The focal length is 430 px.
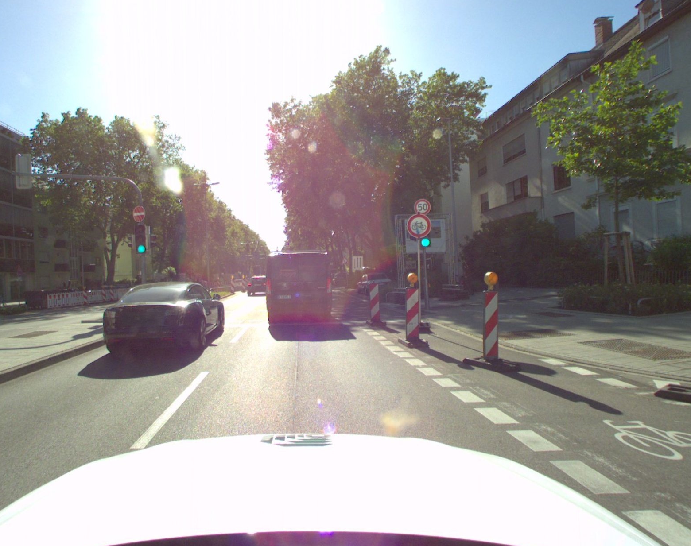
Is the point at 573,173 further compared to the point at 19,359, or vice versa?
the point at 573,173

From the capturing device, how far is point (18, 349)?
7656mm

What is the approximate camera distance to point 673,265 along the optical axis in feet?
60.8

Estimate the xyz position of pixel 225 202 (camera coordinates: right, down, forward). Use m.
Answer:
(-20.90, -11.94, 71.38)

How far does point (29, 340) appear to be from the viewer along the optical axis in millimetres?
8767

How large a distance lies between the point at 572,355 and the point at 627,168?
8.80 meters

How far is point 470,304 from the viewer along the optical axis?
17.0 meters

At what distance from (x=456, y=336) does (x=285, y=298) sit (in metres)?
4.97

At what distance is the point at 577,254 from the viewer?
76.8ft

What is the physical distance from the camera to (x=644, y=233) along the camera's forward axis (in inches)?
884

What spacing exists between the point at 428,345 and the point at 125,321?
5.83m

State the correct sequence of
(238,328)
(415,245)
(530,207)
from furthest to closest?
(530,207) → (415,245) → (238,328)

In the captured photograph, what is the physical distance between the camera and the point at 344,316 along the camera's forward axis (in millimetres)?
14719

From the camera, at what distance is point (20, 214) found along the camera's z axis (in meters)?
39.6

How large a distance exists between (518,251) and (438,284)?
5234 mm

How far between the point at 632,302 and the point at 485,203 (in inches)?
1159

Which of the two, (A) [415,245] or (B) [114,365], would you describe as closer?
(B) [114,365]

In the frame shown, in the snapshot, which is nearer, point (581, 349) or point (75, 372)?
point (75, 372)

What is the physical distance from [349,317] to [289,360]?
6.94 metres

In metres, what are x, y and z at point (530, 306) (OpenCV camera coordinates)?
(5.97, 1.10, 15.19)

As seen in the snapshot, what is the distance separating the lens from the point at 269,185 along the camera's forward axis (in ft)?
139

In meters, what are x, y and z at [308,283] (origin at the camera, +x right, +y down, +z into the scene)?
(-1.18, 0.32, 12.66)

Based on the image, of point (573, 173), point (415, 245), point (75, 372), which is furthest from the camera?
point (415, 245)
